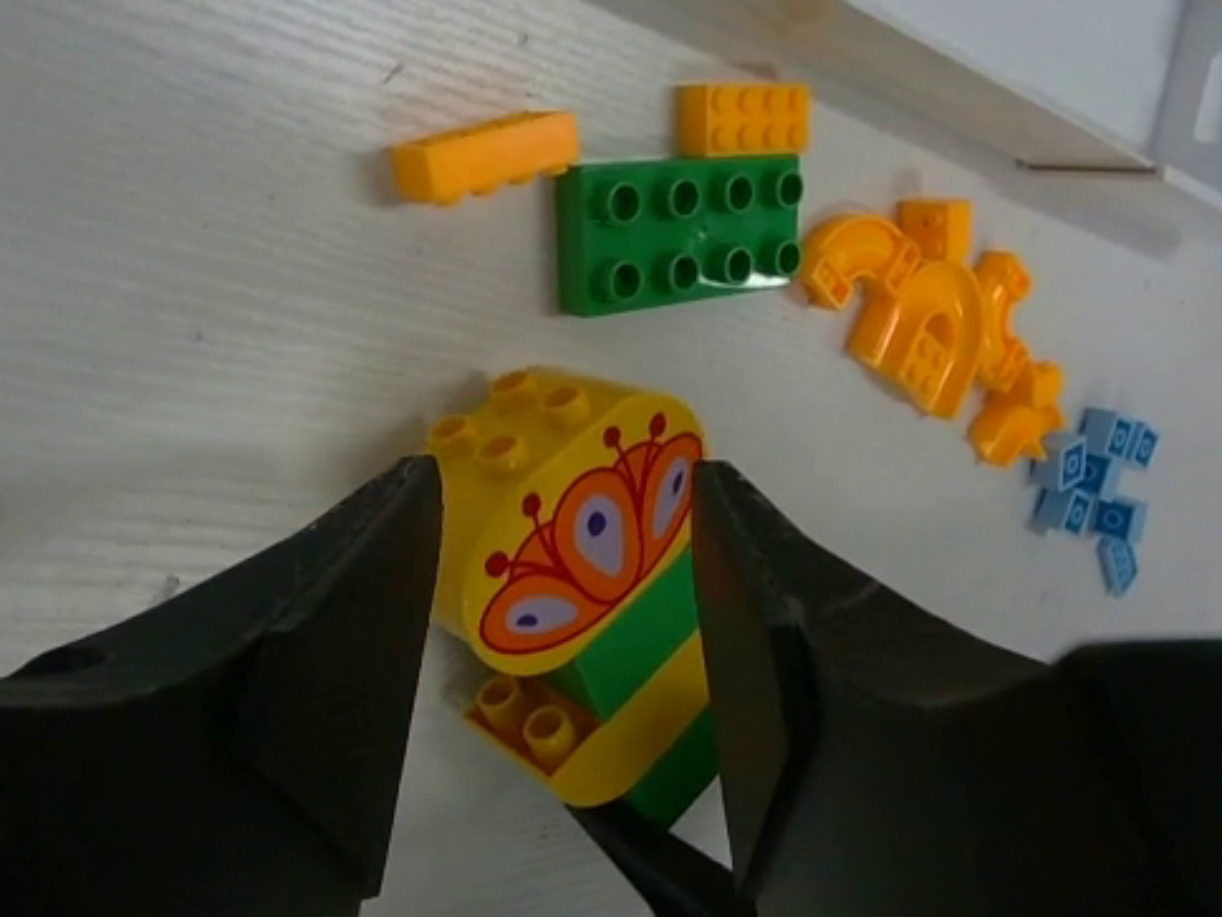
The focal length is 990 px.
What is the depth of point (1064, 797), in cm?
4.1
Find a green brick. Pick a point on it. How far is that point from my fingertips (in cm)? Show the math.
Where the fingertips would meet: at (577, 478), depth ≈ 14.9 cm
Green brick: at (670, 231), depth ≈ 21.2 cm
Forward = object depth - fingertip depth = 21.2 - 14.9 = 6.3 cm
Right of the fingertips ≈ 1.7 cm
Down from the fingertips ≈ -4.6 cm
Distance = √(forward² + right² + down²) = √(6.3² + 1.7² + (-4.6)²) = 8.0 cm
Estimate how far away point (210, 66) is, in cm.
16.1
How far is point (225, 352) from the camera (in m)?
0.17
